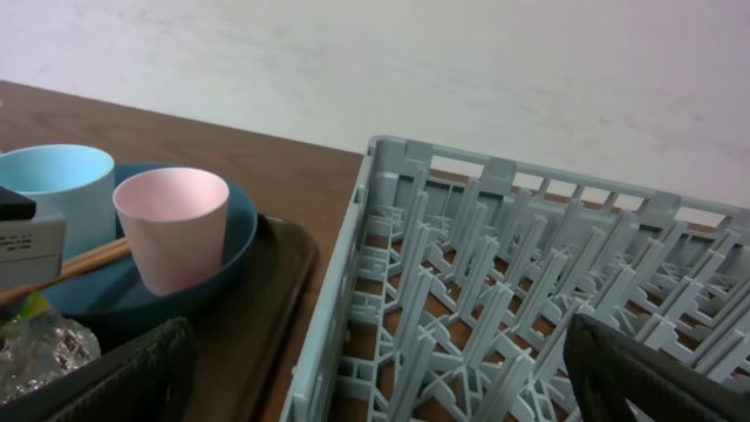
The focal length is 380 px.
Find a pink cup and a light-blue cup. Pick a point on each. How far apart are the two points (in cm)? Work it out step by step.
Pink cup: at (170, 199), depth ~ 30.2 cm
Light-blue cup: at (61, 175), depth ~ 29.7 cm
Gap in the image plane ~ 8.6 cm
Depth gap = 30.2 - 29.7 = 0.5 cm
Distance = sqrt(gap in the image plane**2 + depth gap**2) = sqrt(8.6**2 + 0.5**2) = 8.6 cm
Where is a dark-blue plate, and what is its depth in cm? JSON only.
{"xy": [106, 299], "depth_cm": 28.3}
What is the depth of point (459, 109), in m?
0.56
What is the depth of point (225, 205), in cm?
27.2
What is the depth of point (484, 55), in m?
0.52
